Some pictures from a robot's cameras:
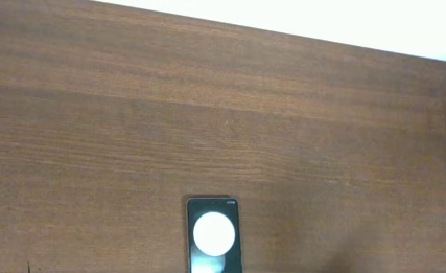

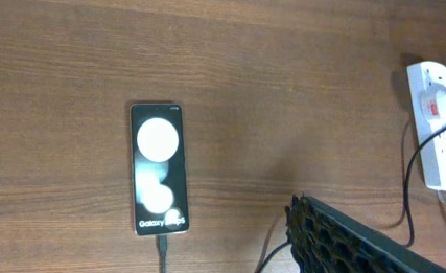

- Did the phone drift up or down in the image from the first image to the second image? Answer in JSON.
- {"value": "up"}
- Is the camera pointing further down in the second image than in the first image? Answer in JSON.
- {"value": "yes"}
